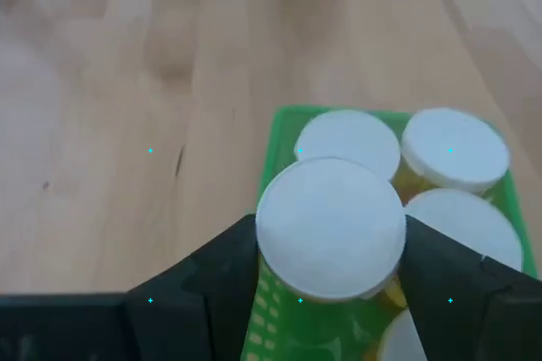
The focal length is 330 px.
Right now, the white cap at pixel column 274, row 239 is 0.02 m from the gripper tips.
